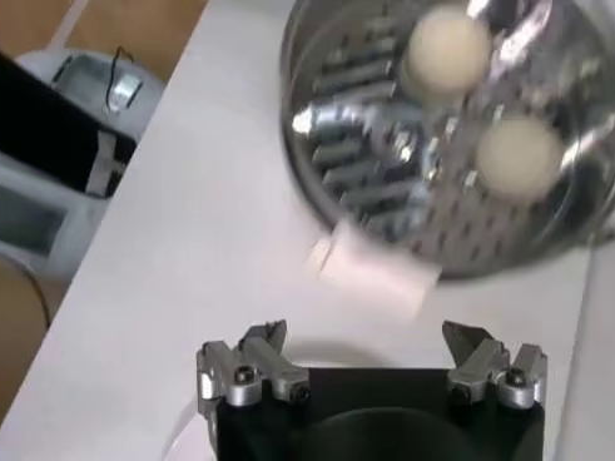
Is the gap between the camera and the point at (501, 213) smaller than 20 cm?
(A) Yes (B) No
(B)
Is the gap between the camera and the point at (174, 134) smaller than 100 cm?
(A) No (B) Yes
(B)
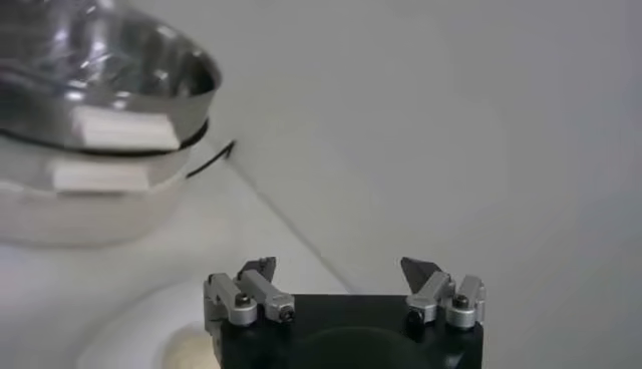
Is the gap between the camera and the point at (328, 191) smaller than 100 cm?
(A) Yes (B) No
(A)
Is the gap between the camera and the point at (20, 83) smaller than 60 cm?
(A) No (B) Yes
(B)
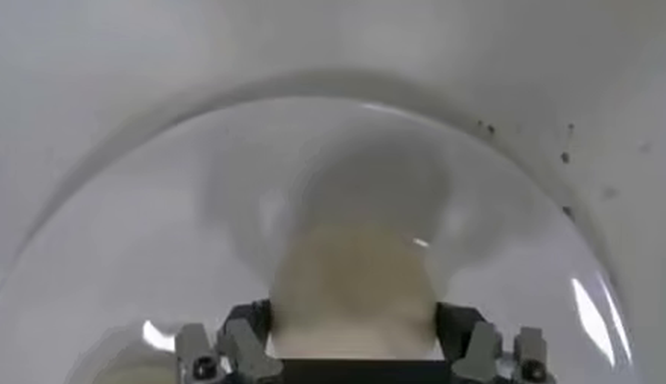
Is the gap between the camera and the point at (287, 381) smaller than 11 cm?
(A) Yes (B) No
(B)
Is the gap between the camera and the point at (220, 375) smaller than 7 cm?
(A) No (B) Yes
(A)
